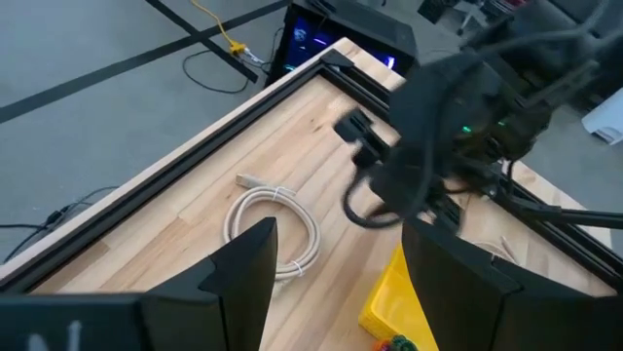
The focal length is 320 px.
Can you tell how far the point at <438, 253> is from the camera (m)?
0.081 meters

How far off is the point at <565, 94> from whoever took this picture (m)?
0.245 meters

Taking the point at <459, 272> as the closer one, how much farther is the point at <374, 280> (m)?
0.370 meters

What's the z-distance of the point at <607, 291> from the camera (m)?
0.594 meters

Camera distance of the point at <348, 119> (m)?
0.348 meters

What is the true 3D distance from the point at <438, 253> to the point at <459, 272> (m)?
0.009 meters

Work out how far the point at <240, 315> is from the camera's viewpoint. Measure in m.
0.068 meters

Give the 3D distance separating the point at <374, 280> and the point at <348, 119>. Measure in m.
0.233 meters

